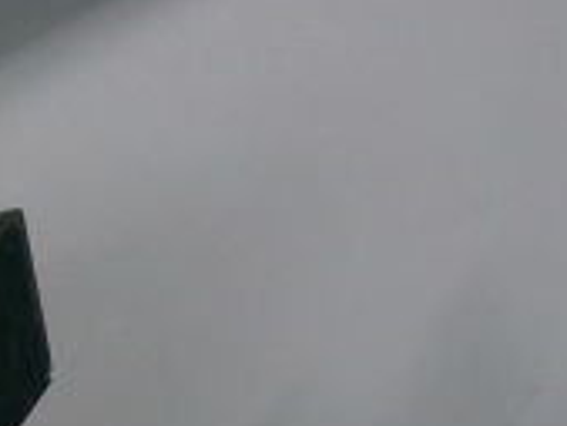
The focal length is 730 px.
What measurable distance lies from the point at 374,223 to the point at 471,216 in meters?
0.025

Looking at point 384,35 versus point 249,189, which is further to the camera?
point 384,35

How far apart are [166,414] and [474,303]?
7.3cm

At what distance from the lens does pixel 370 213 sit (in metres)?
0.181

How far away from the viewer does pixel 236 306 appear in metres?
0.164

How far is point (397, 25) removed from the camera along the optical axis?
229 mm

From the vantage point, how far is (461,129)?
0.201 meters

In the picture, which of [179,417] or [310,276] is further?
[310,276]

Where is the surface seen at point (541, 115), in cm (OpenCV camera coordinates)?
(7.4, -2.8, 20.4)

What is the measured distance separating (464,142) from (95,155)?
9.8cm

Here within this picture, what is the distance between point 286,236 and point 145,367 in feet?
0.151

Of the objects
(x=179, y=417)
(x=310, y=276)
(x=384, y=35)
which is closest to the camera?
(x=179, y=417)

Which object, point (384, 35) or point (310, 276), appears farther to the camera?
point (384, 35)

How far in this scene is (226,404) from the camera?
14.9 centimetres

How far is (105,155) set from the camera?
0.193m

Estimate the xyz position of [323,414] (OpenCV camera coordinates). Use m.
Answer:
(0.008, 0.041, 0.147)

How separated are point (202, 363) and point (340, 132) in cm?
7.7

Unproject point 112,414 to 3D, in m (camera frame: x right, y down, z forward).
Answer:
(-0.034, 0.041, 0.147)

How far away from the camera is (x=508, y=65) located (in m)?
0.218

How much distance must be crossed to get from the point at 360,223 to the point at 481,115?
53mm

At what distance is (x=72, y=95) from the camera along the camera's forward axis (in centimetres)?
20.7

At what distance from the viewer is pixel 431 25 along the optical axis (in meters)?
0.229

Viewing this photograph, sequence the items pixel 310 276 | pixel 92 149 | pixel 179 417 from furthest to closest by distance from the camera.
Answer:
pixel 92 149 → pixel 310 276 → pixel 179 417
